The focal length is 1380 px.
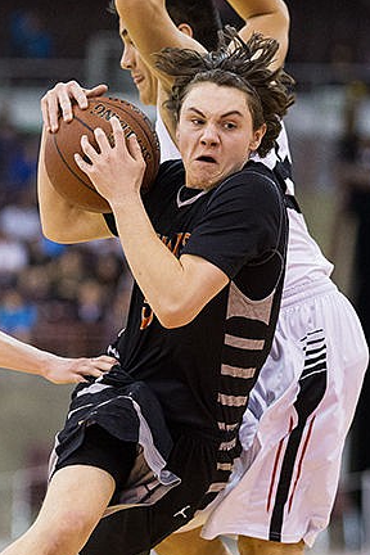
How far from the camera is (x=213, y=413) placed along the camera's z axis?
3.99m

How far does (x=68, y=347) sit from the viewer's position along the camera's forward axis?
1413cm

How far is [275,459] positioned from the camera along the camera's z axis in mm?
4293

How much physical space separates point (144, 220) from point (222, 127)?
1.33 feet

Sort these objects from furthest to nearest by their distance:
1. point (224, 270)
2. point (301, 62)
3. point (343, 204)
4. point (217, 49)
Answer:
point (301, 62) → point (343, 204) → point (217, 49) → point (224, 270)

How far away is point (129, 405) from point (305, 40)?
631 inches

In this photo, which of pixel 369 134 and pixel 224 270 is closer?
pixel 224 270

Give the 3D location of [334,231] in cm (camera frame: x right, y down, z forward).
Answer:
(161, -49, 1484)

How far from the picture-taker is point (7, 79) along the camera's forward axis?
709 inches

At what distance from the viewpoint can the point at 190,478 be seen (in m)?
3.97

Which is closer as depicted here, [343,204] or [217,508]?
[217,508]

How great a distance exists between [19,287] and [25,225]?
1.21m

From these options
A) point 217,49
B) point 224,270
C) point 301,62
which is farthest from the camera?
point 301,62

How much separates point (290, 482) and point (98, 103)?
1314 mm

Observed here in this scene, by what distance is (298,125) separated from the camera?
49.9 ft

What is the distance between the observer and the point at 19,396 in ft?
49.0

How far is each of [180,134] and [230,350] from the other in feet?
2.11

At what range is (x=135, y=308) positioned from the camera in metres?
4.14

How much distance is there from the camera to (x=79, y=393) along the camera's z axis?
13.4 feet

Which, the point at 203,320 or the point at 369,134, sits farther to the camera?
the point at 369,134

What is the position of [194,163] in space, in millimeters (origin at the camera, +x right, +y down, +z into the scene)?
(28, -326, 3947)

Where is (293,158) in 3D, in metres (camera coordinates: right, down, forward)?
(1.18, -1.29, 14.93)

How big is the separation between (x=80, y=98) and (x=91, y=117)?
90mm
